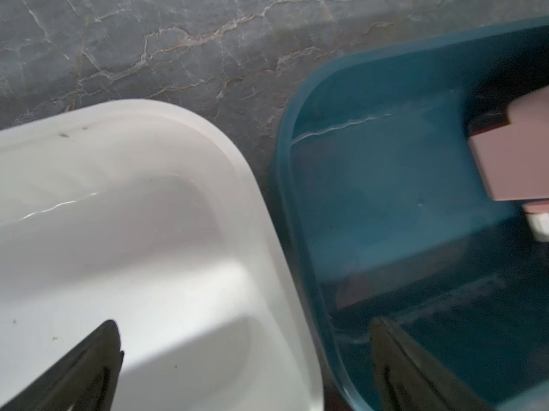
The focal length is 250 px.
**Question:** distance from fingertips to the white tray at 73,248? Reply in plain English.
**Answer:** Around 11.2 cm to the white tray at 73,248.

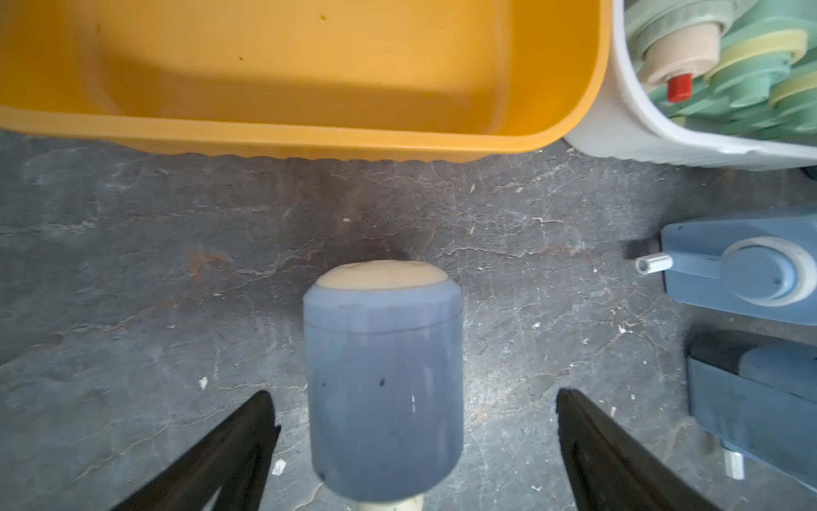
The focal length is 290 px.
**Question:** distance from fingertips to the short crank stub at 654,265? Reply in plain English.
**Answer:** Around 19.0 cm to the short crank stub at 654,265.

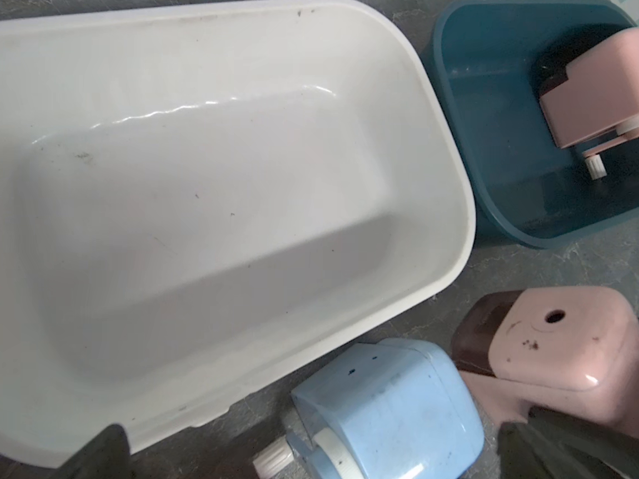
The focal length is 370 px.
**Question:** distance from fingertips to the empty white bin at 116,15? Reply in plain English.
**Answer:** Around 17.7 cm to the empty white bin at 116,15.

